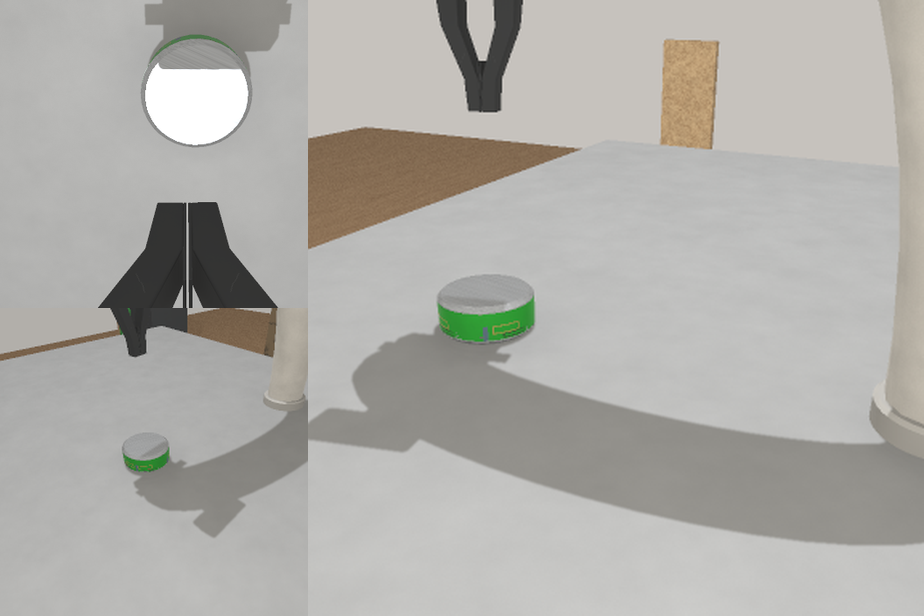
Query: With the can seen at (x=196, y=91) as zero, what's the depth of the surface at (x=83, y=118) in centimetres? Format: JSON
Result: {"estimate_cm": 5.3}
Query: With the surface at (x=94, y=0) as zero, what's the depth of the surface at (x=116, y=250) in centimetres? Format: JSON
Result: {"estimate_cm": 9.6}
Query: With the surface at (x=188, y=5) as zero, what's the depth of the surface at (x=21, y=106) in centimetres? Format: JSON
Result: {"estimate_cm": 4.5}
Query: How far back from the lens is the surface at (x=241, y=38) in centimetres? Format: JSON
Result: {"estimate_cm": 29.2}
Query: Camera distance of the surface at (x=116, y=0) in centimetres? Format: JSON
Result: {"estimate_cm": 28.9}
